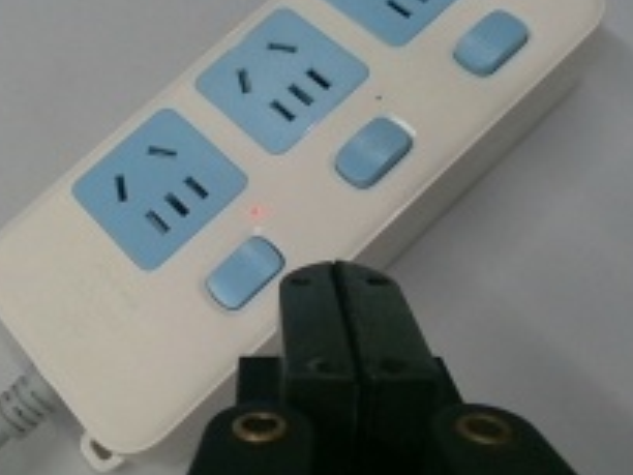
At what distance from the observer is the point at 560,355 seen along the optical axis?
0.171m

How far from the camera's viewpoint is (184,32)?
0.728 ft

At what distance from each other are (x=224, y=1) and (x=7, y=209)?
98mm

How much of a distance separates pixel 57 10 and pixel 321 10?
105mm

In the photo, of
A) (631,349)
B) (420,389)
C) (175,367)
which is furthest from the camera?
(631,349)

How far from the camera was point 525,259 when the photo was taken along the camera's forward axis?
181mm

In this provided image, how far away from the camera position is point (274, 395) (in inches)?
3.25

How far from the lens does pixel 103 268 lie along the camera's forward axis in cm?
15.9

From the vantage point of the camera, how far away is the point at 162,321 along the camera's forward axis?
0.152 m

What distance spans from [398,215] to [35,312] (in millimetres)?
89

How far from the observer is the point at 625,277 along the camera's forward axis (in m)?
0.177

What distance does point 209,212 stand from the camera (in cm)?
16.2

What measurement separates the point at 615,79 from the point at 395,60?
0.229 ft

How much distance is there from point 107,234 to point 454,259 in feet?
0.296

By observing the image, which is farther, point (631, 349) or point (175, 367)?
point (631, 349)

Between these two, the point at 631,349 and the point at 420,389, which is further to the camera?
the point at 631,349

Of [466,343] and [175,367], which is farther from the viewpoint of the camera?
[466,343]

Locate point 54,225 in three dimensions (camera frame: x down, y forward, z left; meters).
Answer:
(-0.003, 0.165, 0.066)

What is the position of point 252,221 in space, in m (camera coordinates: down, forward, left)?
(-0.004, 0.160, 0.015)

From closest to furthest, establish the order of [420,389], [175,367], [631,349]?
[420,389] < [175,367] < [631,349]

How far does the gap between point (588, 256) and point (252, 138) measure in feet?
0.301

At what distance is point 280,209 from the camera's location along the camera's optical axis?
161 millimetres

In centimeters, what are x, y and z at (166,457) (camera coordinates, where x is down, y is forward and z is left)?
(5.2, 15.4, 3.6)
